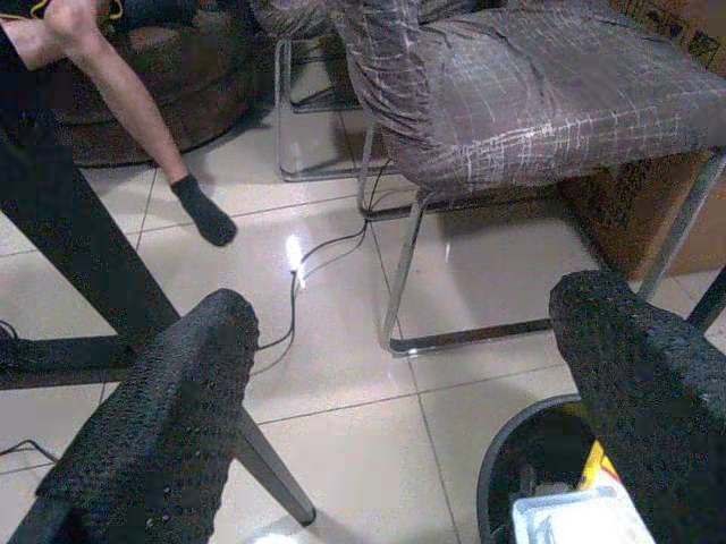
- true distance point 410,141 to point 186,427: 50 cm
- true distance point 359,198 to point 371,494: 69 cm
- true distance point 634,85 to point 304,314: 69 cm
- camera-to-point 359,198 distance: 115 cm
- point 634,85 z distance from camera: 63 cm
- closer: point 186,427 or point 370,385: Point 186,427
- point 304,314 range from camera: 95 cm
